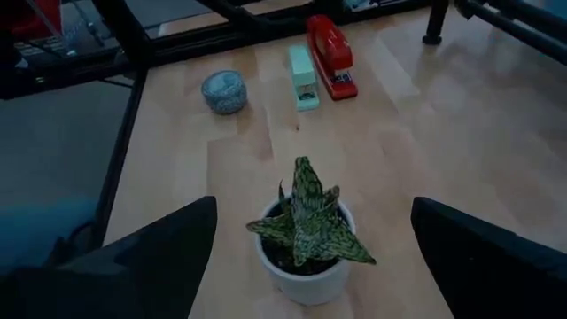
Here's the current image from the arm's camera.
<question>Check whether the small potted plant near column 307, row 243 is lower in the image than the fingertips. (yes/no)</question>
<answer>Yes.</answer>
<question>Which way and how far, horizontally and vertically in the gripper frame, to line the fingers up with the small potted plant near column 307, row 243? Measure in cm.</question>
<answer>Go 0.4 cm right and 6.1 cm down.</answer>
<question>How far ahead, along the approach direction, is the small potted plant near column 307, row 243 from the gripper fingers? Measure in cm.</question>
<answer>Around 6.1 cm forward.</answer>
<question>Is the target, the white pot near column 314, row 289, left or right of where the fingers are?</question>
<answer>Hmm, right.</answer>
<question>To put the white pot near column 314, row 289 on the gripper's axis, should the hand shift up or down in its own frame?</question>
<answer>It's down in the gripper's frame.</answer>
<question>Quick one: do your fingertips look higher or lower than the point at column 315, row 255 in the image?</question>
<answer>In the image, the fingertips appear higher than the point at column 315, row 255.</answer>
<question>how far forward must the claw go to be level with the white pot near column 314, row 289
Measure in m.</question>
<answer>0.068 m along the approach axis.</answer>
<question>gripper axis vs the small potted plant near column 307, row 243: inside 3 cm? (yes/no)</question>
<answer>No</answer>
